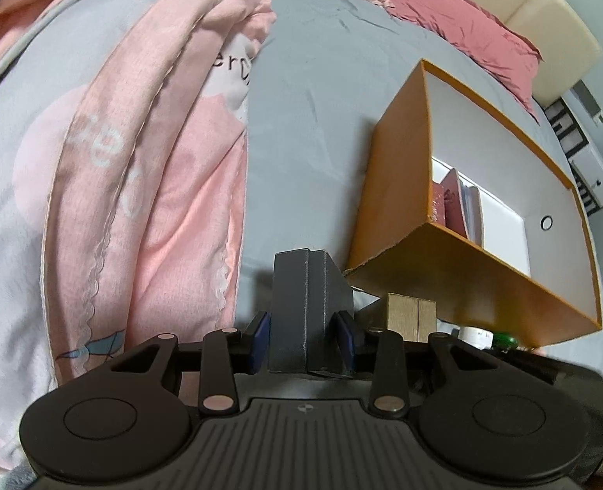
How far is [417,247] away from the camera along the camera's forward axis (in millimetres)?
159

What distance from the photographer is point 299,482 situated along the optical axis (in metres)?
0.039

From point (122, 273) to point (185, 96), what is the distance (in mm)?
105

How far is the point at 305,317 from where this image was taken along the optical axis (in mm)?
135

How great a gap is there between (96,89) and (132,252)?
0.079 m

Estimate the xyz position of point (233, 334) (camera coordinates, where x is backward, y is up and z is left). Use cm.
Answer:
(-10.0, -3.2, 2.5)

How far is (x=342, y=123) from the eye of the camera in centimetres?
30.9

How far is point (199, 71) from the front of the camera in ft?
0.494

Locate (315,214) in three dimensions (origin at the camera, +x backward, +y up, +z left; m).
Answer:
(-0.250, 0.026, -0.012)

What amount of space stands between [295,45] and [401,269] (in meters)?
0.360

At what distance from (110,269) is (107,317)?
0.023 meters

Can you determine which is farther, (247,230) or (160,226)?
(247,230)

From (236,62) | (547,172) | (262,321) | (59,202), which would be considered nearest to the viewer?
(59,202)

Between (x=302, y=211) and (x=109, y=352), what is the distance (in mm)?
183

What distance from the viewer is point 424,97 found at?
19.6cm

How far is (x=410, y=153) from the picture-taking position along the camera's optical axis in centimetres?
19.1

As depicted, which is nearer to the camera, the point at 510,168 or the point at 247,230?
the point at 247,230

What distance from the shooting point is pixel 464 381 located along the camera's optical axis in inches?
2.38

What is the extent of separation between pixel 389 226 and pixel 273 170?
12.0cm

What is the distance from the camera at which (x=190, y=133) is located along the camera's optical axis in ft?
0.572

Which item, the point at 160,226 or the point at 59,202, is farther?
the point at 160,226

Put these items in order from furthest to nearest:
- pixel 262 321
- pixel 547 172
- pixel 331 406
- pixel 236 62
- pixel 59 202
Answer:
pixel 547 172 > pixel 236 62 > pixel 262 321 > pixel 59 202 > pixel 331 406

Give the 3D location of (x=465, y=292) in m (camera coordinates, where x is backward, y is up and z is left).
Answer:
(-0.187, -0.035, -0.121)
